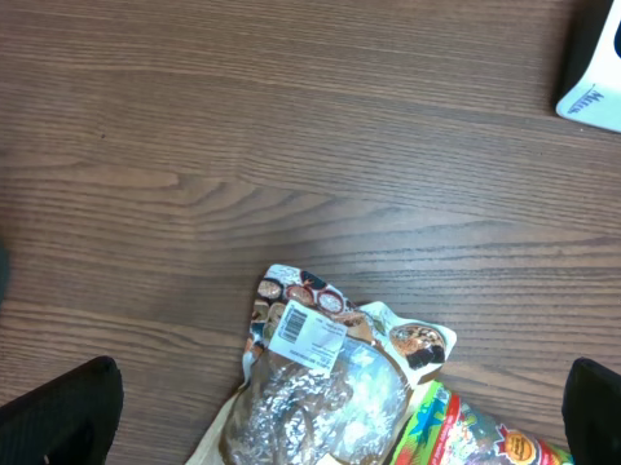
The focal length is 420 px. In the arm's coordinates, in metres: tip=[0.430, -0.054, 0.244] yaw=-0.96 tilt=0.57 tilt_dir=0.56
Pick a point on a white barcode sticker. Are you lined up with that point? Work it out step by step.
White barcode sticker: at (307, 340)
Spot straight below the gripper: (326, 311)
Gap right in the image ~ -0.014 m
Gap up in the image ~ -0.020 m
Image right, in the arm's axes = (cos(yaw), sin(yaw)) = (cos(-0.96), sin(-0.96)) = (0.574, -0.819)
Image up, in the arm's axes = (-sin(yaw), cos(yaw)) = (0.819, 0.574)
Move = gap right * image right + gap up * image up = -0.014 * (0.574, -0.819) + (-0.020) * (0.819, 0.574) = (-0.024, 0.000) m
Target = tip + move = (0.430, -0.054) + (-0.024, 0.000) = (0.406, -0.054) m
Distance to move = sqrt((-0.024)**2 + 0.000**2) = 0.024 m
Lined up (within 0.02 m)? 0.024 >= 0.02, so no
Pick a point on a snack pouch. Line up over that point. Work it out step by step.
Snack pouch: at (344, 361)
Spot straight below the gripper: (326, 311)
Gap right in the image ~ 0.013 m
Gap up in the image ~ -0.035 m
Image right, in the arm's axes = (cos(yaw), sin(yaw)) = (cos(-0.96), sin(-0.96)) = (0.574, -0.819)
Image up, in the arm's axes = (-sin(yaw), cos(yaw)) = (0.819, 0.574)
Move = gap right * image right + gap up * image up = 0.013 * (0.574, -0.819) + (-0.035) * (0.819, 0.574) = (-0.021, -0.031) m
Target = tip + move = (0.430, -0.054) + (-0.021, -0.031) = (0.409, -0.085) m
Distance to move = sqrt((-0.021)**2 + (-0.031)**2) = 0.037 m
Already lined up (within 0.02 m)? 0.037 >= 0.02, so no
